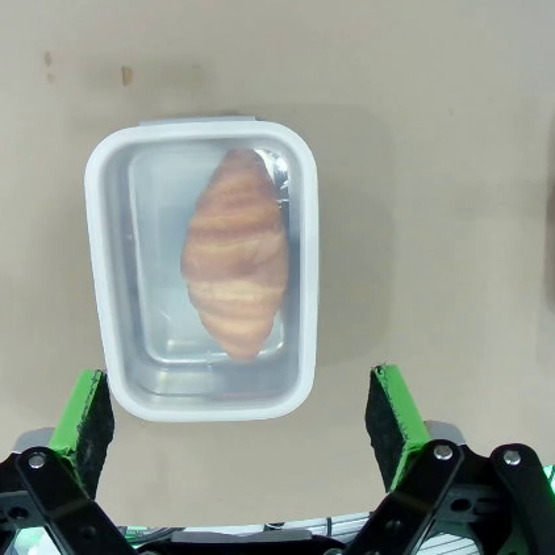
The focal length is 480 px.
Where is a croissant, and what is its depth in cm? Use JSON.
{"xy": [237, 242], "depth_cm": 29.1}
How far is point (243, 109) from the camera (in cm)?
31.1
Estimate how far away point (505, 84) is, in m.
0.30
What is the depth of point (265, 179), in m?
0.29
